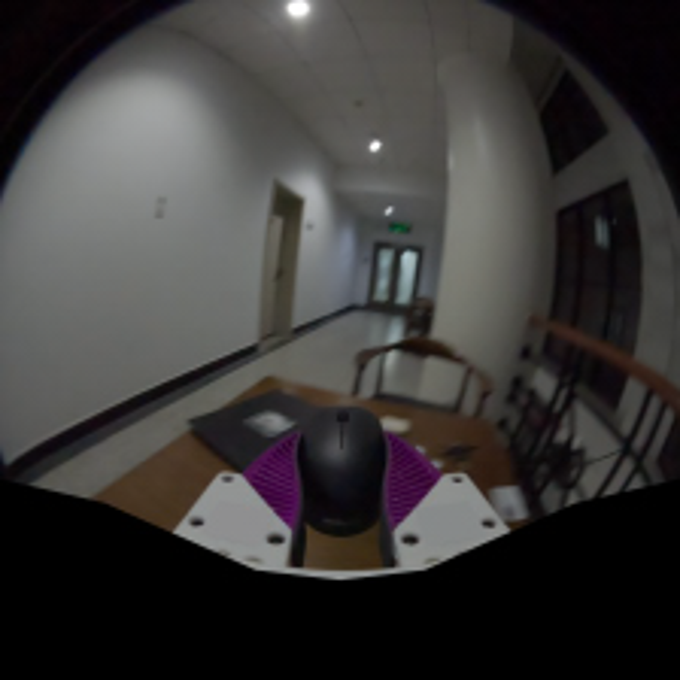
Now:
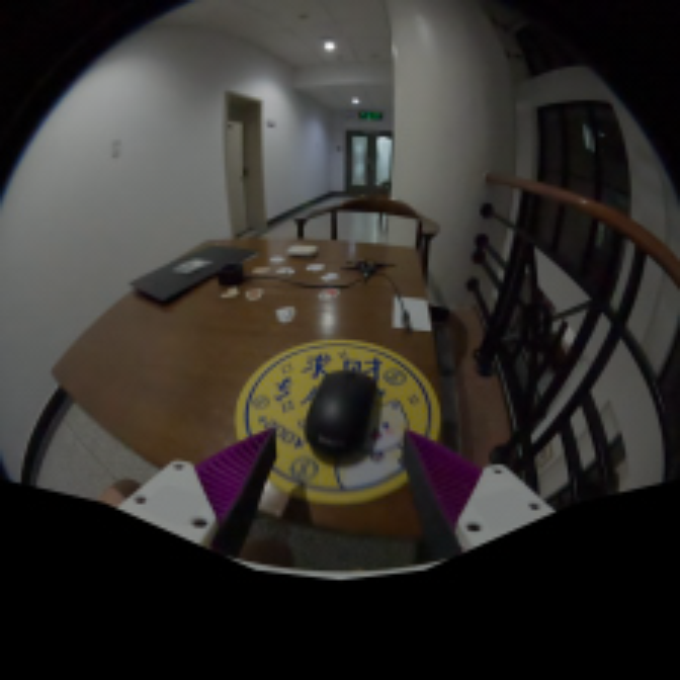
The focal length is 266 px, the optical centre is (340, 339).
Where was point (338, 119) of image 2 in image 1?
[369, 229]
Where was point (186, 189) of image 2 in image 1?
[223, 280]
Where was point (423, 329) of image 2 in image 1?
[520, 520]
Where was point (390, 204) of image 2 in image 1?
[441, 347]
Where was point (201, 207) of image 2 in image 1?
[234, 303]
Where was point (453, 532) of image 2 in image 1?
on the gripper
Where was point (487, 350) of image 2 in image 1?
hidden
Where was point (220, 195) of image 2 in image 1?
[253, 294]
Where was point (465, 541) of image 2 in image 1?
on the gripper
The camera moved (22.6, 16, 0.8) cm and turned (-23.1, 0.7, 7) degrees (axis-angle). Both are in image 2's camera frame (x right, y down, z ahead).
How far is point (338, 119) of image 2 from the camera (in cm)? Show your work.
Match in image 1: (369, 229)
Lens distortion: too large to triangulate
Estimated depth ≈ 513.0 cm
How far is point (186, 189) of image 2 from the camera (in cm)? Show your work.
Match in image 1: (223, 280)
Lens distortion: too large to triangulate
Estimated depth ≈ 195.4 cm
